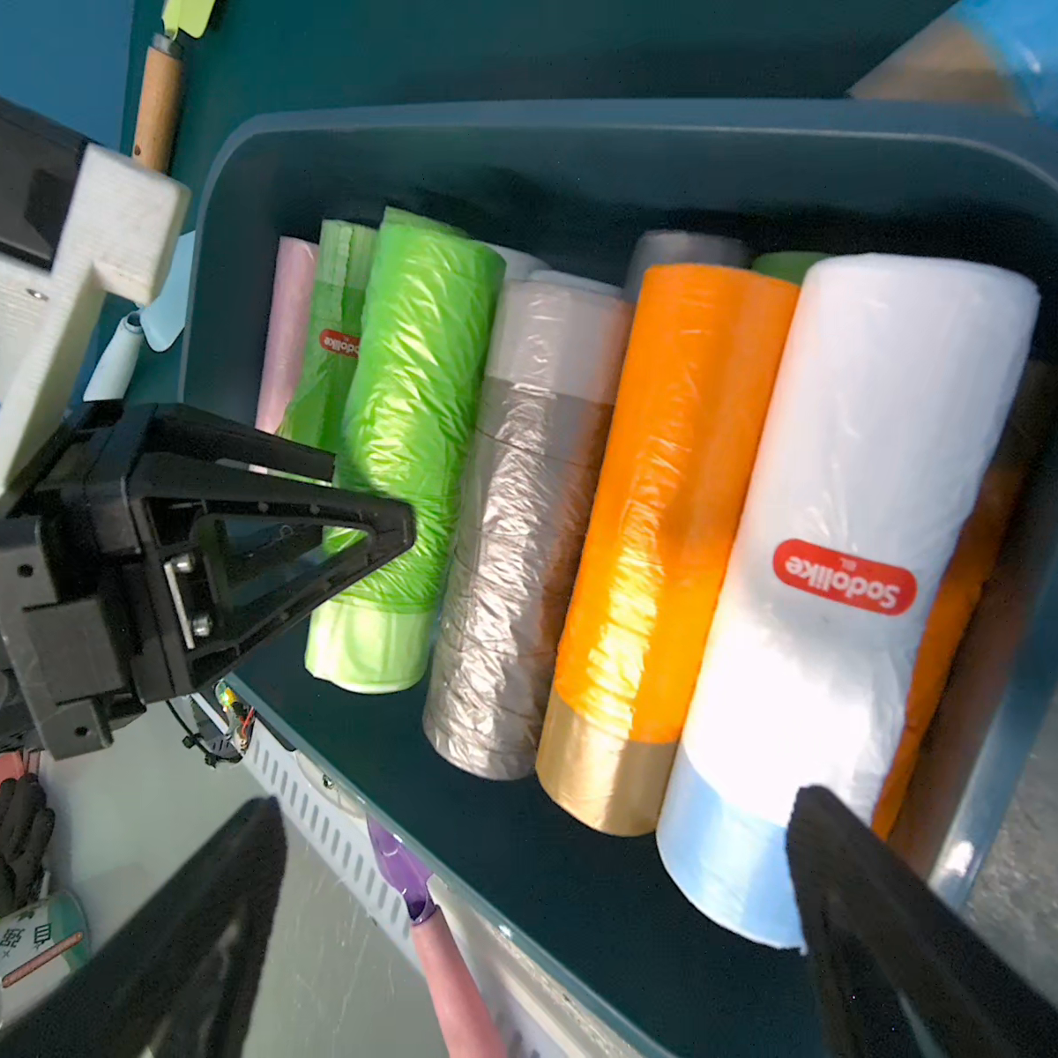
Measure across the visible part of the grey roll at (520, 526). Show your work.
Real span ~ 14.5 cm
Edges: (469, 771), (571, 285)
Apparent span = sqrt((571 - 469)**2 + (771 - 285)**2) = 497 px
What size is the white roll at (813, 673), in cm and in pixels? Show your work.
Real span ~ 14.6 cm
Edges: (740, 933), (932, 259)
Apparent span = sqrt((932 - 740)**2 + (933 - 259)**2) = 701 px
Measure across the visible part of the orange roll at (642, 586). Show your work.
Real span ~ 14.7 cm
Edges: (581, 821), (726, 267)
Apparent span = sqrt((726 - 581)**2 + (821 - 267)**2) = 573 px
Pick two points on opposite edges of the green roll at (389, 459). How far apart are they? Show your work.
Real span ~ 4.5 cm
Edges: (339, 450), (461, 473)
Apparent span = sqrt((461 - 339)**2 + (473 - 450)**2) = 124 px
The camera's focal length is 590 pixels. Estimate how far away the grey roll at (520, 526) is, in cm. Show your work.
Depth = focal length * real span / apparent span = 590 * 14.5 / 497 = 17.2 cm
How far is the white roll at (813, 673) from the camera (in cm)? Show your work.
Depth = focal length * real span / apparent span = 590 * 14.6 / 701 = 12.3 cm
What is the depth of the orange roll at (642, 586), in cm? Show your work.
Depth = focal length * real span / apparent span = 590 * 14.7 / 573 = 15.1 cm
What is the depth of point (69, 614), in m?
0.15
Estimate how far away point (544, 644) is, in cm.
18.6
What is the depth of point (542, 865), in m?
0.22
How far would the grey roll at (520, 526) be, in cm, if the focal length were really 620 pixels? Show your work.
Depth = focal length * real span / apparent span = 620 * 14.5 / 497 = 18.1 cm
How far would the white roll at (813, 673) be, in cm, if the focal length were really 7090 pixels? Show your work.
Depth = focal length * real span / apparent span = 7090 * 14.6 / 701 = 147.7 cm
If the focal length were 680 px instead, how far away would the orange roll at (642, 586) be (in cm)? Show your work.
Depth = focal length * real span / apparent span = 680 * 14.7 / 573 = 17.4 cm
